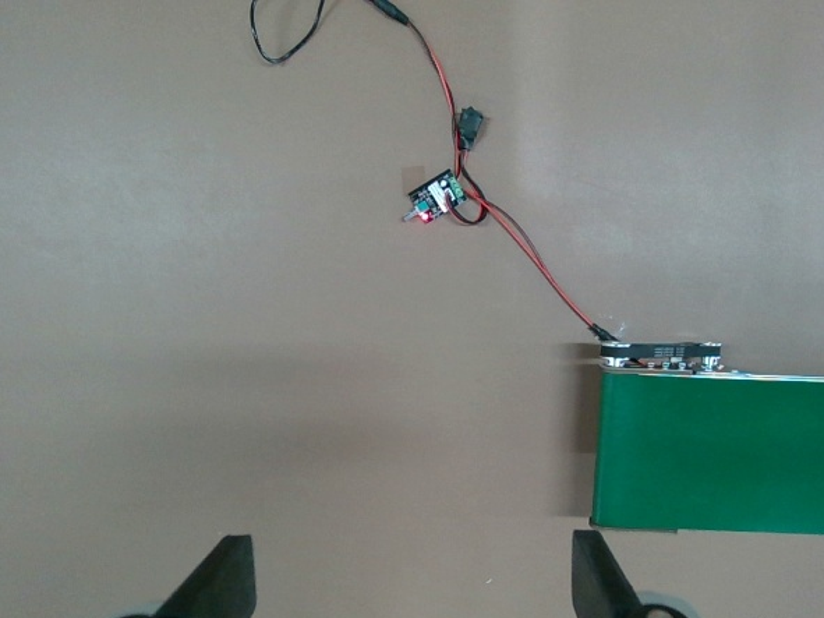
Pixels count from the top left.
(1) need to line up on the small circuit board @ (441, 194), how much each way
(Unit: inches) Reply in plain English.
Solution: The sideways and vertical offset from the gripper's axis to the small circuit board @ (441, 194) is 0.0 inches to the right and 6.9 inches up.
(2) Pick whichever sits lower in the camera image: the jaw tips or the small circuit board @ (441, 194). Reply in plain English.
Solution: In the camera image, the jaw tips appear lower than the small circuit board @ (441, 194).
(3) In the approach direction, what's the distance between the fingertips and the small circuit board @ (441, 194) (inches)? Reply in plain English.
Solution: Ignoring sideways offset, the small circuit board @ (441, 194) is ahead of the fingertips along the approach axis by 15.4 inches.
